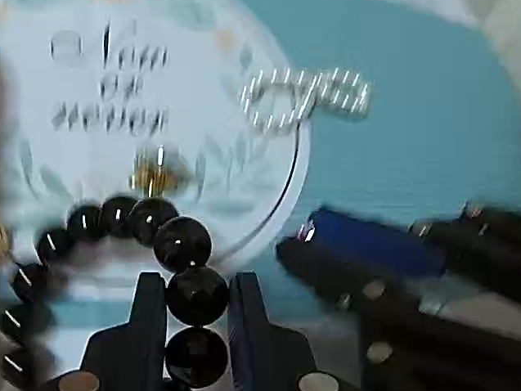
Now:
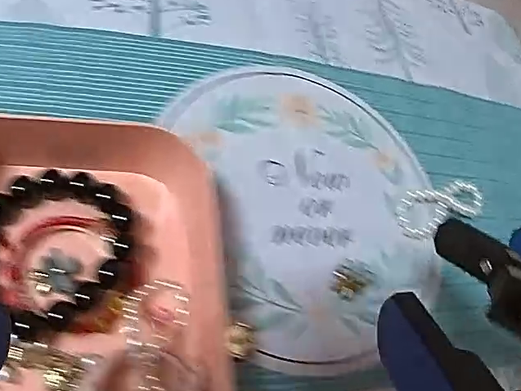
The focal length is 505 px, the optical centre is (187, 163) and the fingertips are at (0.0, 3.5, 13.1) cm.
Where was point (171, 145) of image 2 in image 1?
out of view
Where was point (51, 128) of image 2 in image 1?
out of view
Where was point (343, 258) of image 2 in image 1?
[149, 144]
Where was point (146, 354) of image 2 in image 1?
out of view
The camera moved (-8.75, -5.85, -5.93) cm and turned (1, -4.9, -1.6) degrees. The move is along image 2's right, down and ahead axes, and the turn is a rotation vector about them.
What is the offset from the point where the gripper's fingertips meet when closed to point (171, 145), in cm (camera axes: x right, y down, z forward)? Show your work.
Same point in image 1: out of view, so can't triangulate
Depth ≈ 24.5 cm
Right of the camera = (x − centre x) × depth ÷ focal length = (171 − 187) × 24.5 ÷ 505 = -0.8 cm
Down from the camera = (y − centre y) × depth ÷ focal length = (145 − 163) × 24.5 ÷ 505 = -0.9 cm
From the fingertips = (right, down, depth) − fingertips = (-0.8, -0.9, 24.5) − (0.0, 3.5, 13.1) = (-0.8, -4.4, 11.4) cm
Between the fingers? no
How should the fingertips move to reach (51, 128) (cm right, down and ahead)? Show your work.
Same point in image 1: out of view, so can't triangulate
Depth ≈ 23.4 cm
Right of the camera ≈ -6.5 cm
Down from the camera ≈ -1.6 cm
From the fingertips = (right, down, depth) − fingertips = (-6.5, -1.6, 23.4) − (0.0, 3.5, 13.1) = (-6.5, -5.1, 10.3) cm
Between the fingers? no
